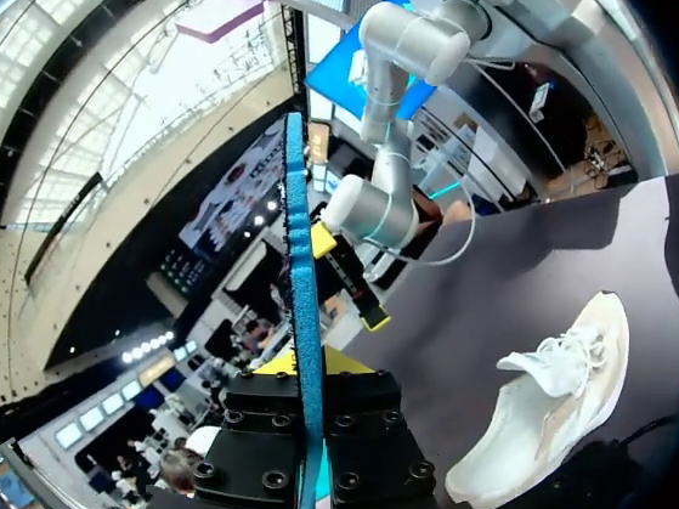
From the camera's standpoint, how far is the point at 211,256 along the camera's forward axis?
580.3 centimetres

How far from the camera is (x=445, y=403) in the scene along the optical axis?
0.373 metres

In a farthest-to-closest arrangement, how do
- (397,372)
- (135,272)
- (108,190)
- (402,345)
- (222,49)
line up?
1. (135,272)
2. (108,190)
3. (222,49)
4. (402,345)
5. (397,372)

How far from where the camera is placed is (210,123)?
474.2 centimetres

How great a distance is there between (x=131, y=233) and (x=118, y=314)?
2.158m

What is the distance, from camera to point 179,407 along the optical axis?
423.5 cm

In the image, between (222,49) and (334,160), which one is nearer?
(222,49)

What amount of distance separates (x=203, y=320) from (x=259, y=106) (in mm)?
5404

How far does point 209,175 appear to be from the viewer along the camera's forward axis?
5.636m

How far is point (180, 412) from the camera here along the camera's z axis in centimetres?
417.4

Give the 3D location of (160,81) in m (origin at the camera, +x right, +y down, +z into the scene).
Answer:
(-3.332, -3.311, 3.173)

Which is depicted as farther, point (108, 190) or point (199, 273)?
point (199, 273)

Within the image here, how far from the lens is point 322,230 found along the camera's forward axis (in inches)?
9.10

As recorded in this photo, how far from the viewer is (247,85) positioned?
460.6 centimetres

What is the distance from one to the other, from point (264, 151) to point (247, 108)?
1286mm

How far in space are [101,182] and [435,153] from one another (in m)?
6.477

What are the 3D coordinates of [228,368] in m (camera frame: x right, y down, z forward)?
(-2.615, 2.794, 5.371)

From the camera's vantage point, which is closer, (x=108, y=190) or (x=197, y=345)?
(x=108, y=190)

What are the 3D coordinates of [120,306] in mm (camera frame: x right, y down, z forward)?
(-5511, 1398, 4690)

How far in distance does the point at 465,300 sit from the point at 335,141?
227.05 inches

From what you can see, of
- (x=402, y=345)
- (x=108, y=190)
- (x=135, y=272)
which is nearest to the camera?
(x=402, y=345)

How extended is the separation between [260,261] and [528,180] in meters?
5.803

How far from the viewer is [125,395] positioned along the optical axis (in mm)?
3736
